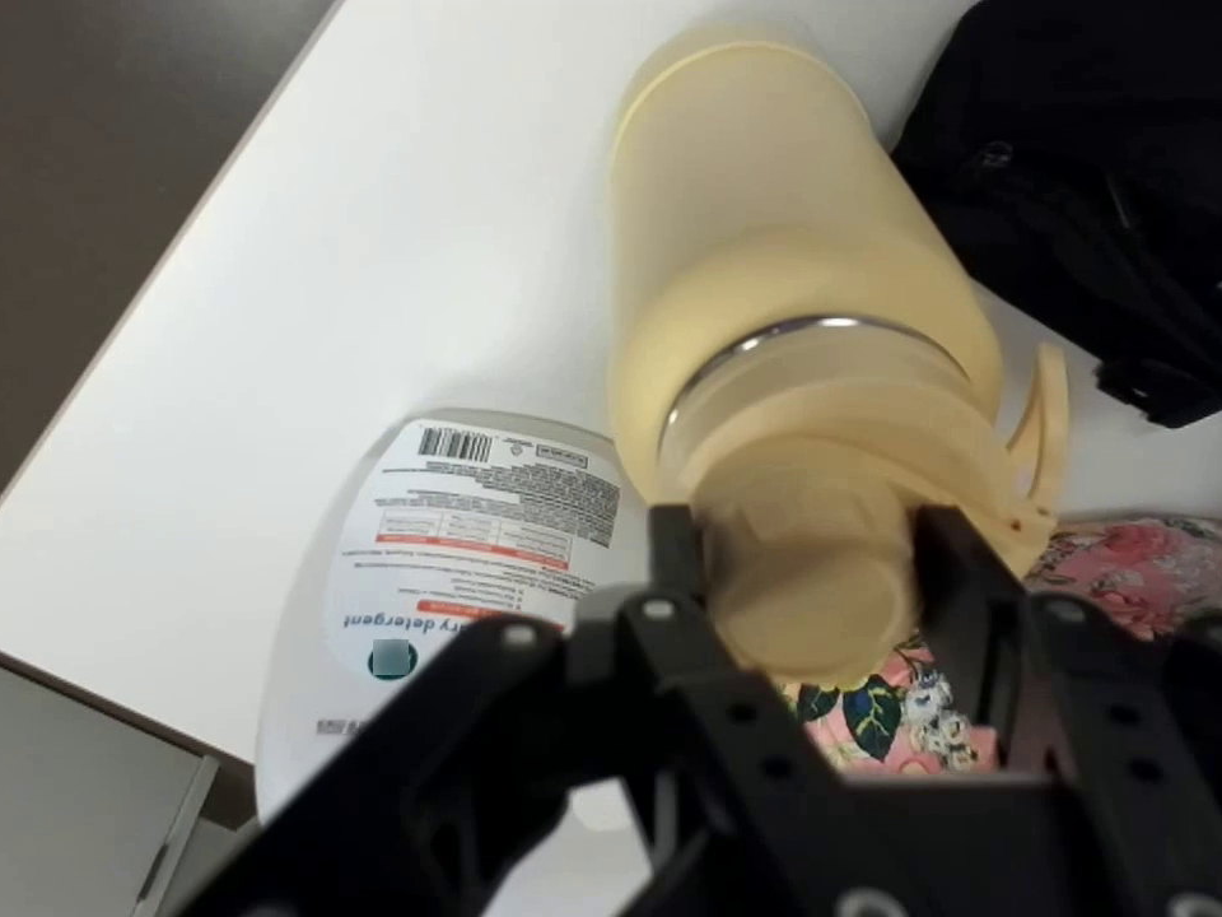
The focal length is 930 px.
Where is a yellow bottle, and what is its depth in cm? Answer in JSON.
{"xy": [807, 361], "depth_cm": 17.8}
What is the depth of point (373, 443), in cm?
48.0
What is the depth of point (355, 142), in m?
0.382
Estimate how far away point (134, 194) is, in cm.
133.3
